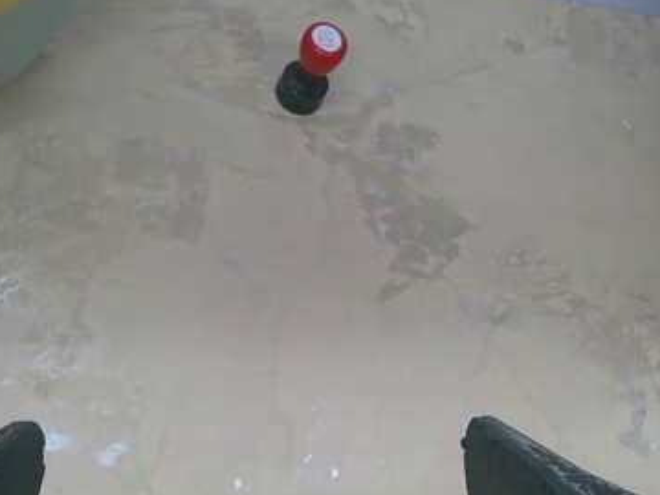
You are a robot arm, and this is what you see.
distant one of the surface at (164, 94), the surface at (235, 417):
the surface at (164, 94)
the surface at (316, 257)–the surface at (235, 417) distance:
142 mm
the surface at (349, 147) z-depth:
613 mm
depth reading for the surface at (316, 257):
562 mm
viewer distance to the surface at (156, 158):
549 mm
est. distance the surface at (349, 147) to the surface at (457, 341):
185 mm
the surface at (629, 406) depth (from camera):
609 mm
